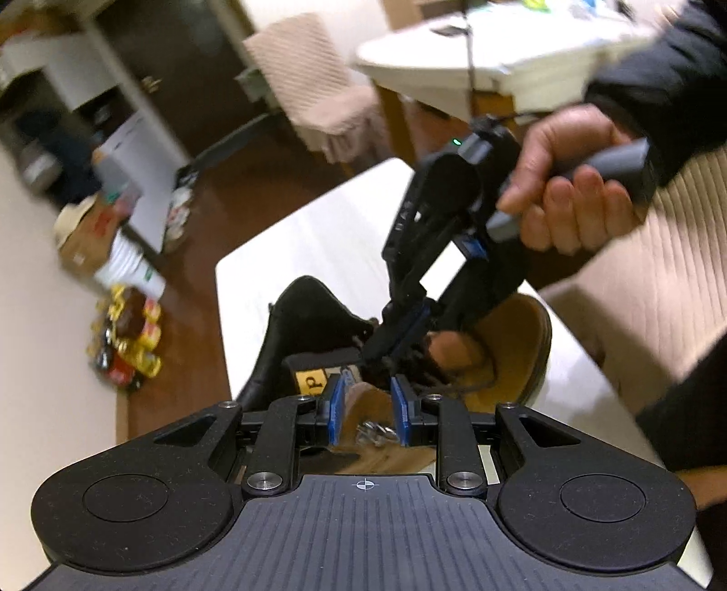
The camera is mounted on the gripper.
<question>At which pixel can you see a white table, and how far away, in metres? It may not be in the frame, in which case answer "NOT_FOUND".</question>
<answer>(318, 246), 0.5 m</answer>
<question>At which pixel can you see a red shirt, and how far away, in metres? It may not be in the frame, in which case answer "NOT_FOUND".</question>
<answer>NOT_FOUND</answer>
<question>what's the real distance point (188, 353) to point (478, 60)
Answer in metres. Round it.</question>
<answer>1.7</answer>
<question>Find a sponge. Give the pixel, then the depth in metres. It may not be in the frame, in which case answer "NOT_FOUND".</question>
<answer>NOT_FOUND</answer>
